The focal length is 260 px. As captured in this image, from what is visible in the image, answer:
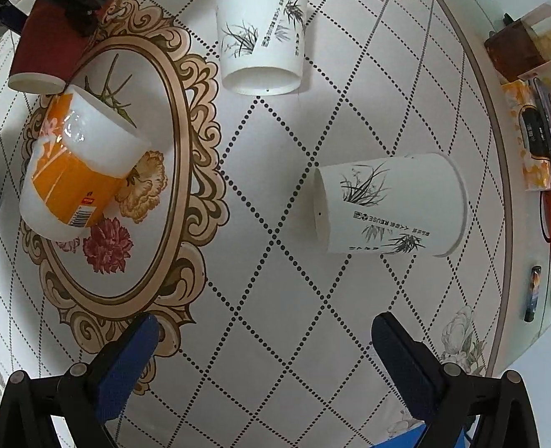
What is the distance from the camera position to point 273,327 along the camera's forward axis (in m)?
0.18

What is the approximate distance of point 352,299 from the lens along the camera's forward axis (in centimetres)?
19.1

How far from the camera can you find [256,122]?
0.18 meters

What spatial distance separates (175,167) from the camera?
176mm

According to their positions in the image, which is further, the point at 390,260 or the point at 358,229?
the point at 390,260

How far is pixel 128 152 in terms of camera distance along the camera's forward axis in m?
0.13

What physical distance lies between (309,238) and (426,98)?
181 millimetres

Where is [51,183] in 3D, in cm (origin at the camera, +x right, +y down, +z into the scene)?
(-12.5, -2.6, 10.2)

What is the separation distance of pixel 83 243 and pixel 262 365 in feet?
0.59

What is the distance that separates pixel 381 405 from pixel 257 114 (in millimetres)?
292

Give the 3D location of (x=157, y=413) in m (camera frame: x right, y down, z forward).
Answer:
(-0.111, 0.178, 0.175)

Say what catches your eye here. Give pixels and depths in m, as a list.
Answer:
- round table (267, 291): 0.184 m

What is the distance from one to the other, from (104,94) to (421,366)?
273 mm

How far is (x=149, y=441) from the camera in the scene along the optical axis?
17.3cm

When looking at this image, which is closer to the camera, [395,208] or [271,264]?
[395,208]

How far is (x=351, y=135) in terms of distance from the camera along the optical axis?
0.617 ft

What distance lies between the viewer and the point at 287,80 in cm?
16.3

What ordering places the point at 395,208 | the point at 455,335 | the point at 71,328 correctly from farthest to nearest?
the point at 455,335 → the point at 71,328 → the point at 395,208
